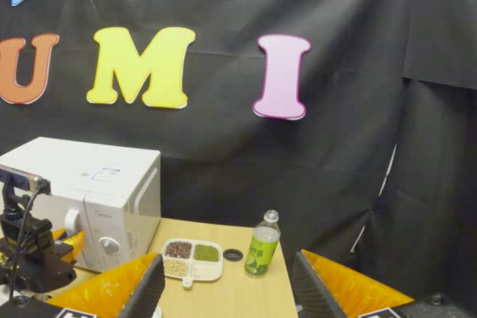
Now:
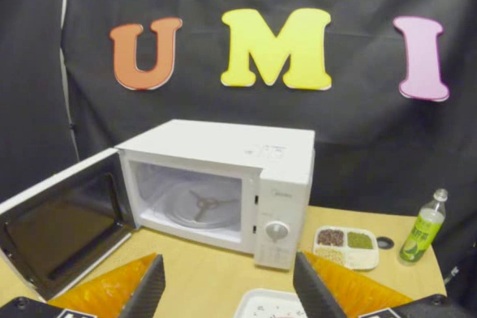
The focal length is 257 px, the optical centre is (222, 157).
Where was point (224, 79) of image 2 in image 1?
[89, 97]
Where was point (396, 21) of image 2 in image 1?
[261, 39]
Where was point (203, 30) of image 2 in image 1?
[75, 47]
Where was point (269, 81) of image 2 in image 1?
[129, 99]
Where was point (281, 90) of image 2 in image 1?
[140, 108]
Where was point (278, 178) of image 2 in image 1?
[99, 202]
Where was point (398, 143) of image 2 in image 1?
[252, 159]
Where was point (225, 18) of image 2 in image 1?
[97, 36]
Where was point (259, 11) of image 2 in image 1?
[129, 30]
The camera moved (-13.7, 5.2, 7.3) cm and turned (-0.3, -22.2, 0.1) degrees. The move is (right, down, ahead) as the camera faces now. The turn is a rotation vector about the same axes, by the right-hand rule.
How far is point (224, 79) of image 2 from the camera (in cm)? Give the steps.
In image 1: (89, 97)
Lens distortion: too large to triangulate
Depth ≈ 81.9 cm
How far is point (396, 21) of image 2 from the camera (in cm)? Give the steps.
In image 1: (261, 39)
Lens distortion: too large to triangulate
Depth ≈ 53.9 cm
